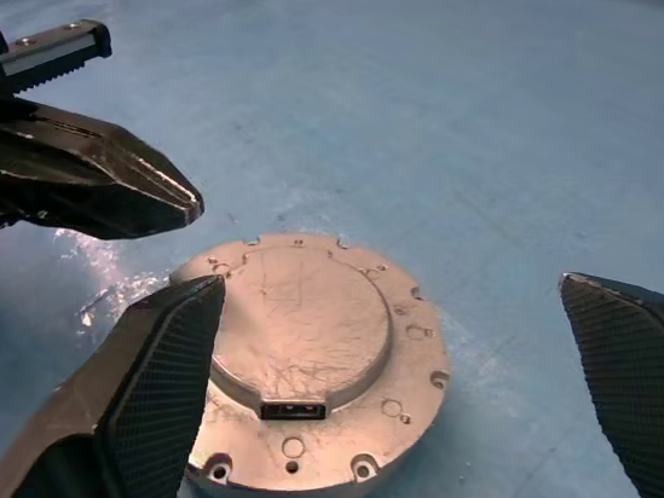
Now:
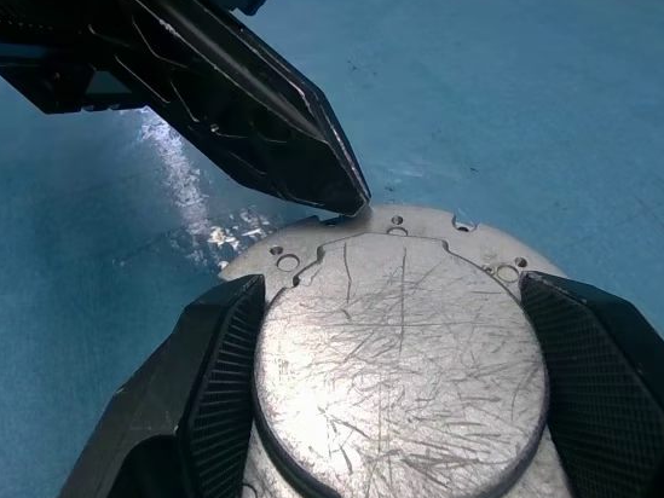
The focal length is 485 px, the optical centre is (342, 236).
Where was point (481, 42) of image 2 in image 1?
[333, 90]
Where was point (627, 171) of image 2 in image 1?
[445, 171]
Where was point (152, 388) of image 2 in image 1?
on the gripper
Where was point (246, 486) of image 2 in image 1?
[209, 406]
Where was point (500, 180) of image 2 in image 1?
[358, 195]
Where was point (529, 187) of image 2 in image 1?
[379, 196]
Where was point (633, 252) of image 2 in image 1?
[453, 227]
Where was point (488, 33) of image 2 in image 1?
[337, 82]
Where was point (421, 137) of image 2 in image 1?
[297, 173]
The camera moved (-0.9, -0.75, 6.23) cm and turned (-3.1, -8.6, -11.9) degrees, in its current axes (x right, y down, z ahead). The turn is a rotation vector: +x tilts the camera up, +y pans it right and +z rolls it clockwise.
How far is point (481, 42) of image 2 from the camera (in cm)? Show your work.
In image 1: (333, 90)
Lens distortion: small
Without the rotation = (333, 90) rotated by (3.1, 8.6, 11.9) degrees = (440, 68)
Parallax in x = 440 − 481 = -41 px
Pixels from centre = 440 − 342 = 98 px
Depth = (focal length × move right − pixels from centre × move ahead) ÷ parallax = (485 × (-0.9) − 98 × 6.23) ÷ (-41) = (-436.5 − 610.54) ÷ (-41) = -1047.04 ÷ (-41) = 25.5 cm
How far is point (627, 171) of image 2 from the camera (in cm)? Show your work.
In image 1: (445, 171)
Lens distortion: small
Without the rotation = (445, 171) rotated by (3.1, 8.6, 11.9) degrees = (540, 172)
Parallax in x = 540 − 627 = -87 px
Pixels from centre = 540 − 342 = 198 px
Depth = (focal length × move right − pixels from centre × move ahead) ÷ parallax = (485 × (-0.9) − 198 × 6.23) ÷ (-87) = (-436.5 − 1233.54) ÷ (-87) = -1670.04 ÷ (-87) = 19.2 cm
